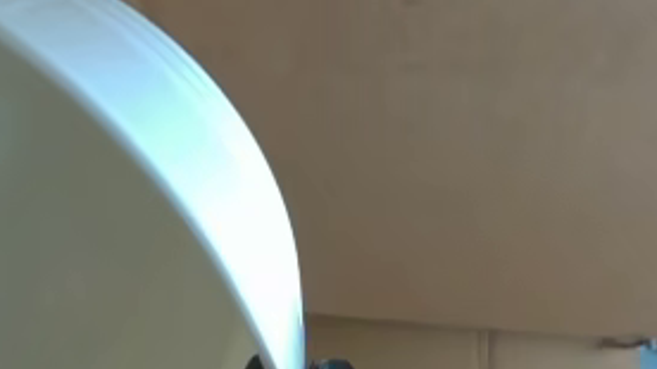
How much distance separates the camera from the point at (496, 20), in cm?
69.5 centimetres
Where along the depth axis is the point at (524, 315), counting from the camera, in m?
1.282 metres
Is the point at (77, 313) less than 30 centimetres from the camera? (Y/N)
Y
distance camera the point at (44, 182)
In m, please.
0.115 metres
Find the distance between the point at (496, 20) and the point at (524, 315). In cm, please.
70.6 centimetres
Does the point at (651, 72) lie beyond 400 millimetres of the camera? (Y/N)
Y
